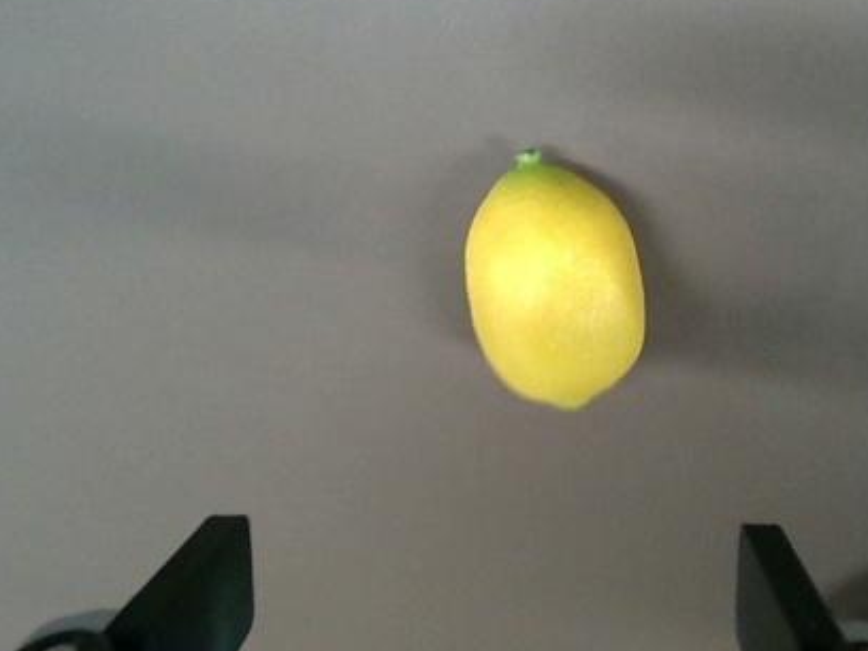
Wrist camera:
Input: by how far is the lemon at (553, 272) above or below the gripper axis in the wrist cam image
A: down by 4.5 centimetres B: up by 4.5 centimetres
Output: B
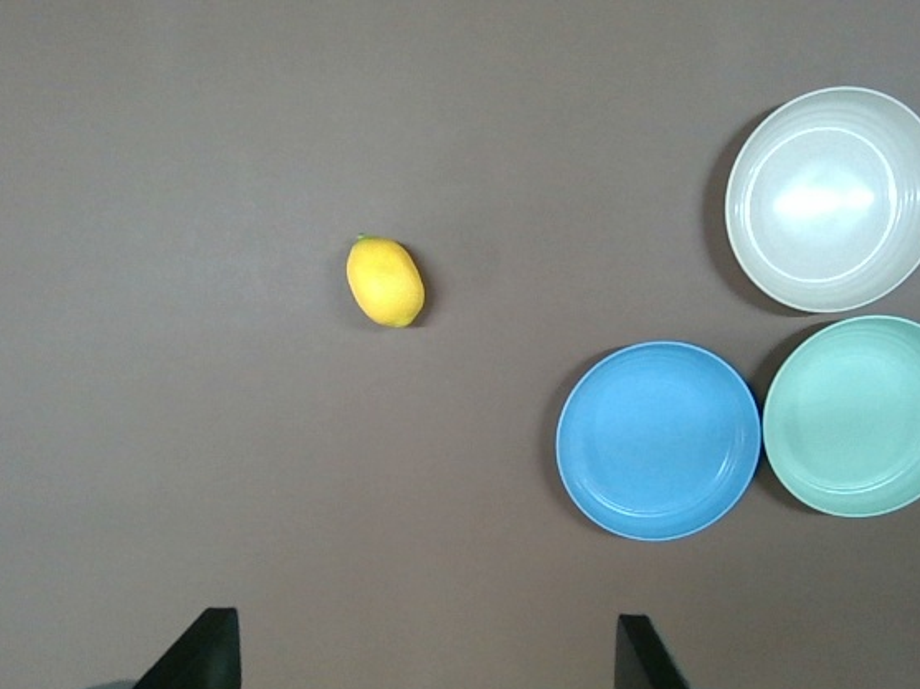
Input: by how far is the lemon at (385, 281) above or below the gripper axis in the wrist cam image
A: down by 13.4 centimetres B: up by 13.4 centimetres
Output: B
